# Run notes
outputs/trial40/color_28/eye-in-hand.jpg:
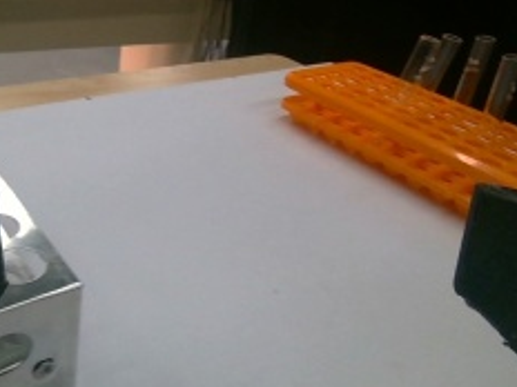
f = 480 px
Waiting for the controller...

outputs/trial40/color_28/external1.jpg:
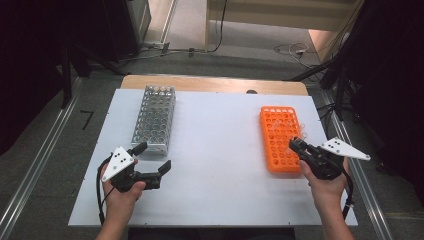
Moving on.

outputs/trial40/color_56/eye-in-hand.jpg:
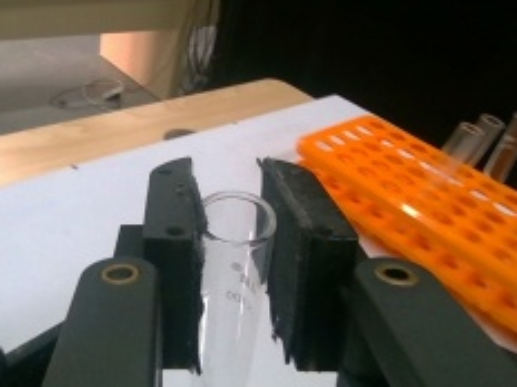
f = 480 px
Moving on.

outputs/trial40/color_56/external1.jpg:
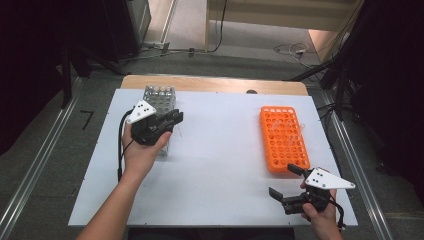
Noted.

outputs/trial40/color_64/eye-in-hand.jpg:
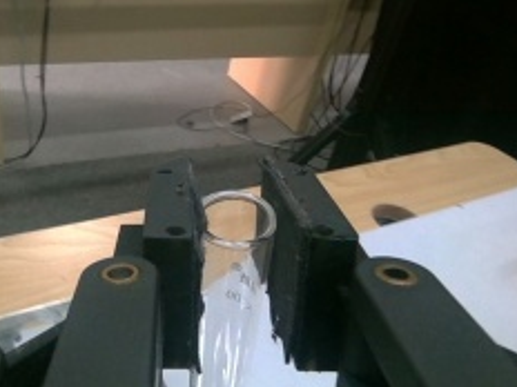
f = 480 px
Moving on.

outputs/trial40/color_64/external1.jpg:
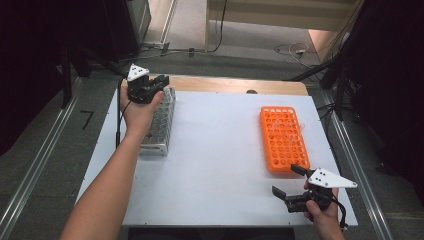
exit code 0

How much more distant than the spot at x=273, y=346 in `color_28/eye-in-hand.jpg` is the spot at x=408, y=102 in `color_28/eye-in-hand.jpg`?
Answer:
Approximately 23.1 cm.
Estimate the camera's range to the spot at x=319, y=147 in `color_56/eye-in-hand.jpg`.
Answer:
About 43.5 cm from the camera.
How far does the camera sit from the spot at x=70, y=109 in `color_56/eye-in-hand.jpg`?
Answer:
It's 179.5 cm away.
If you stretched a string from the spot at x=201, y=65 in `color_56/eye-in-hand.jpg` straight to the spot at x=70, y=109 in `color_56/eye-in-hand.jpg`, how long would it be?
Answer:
My estimate is 56.6 cm.
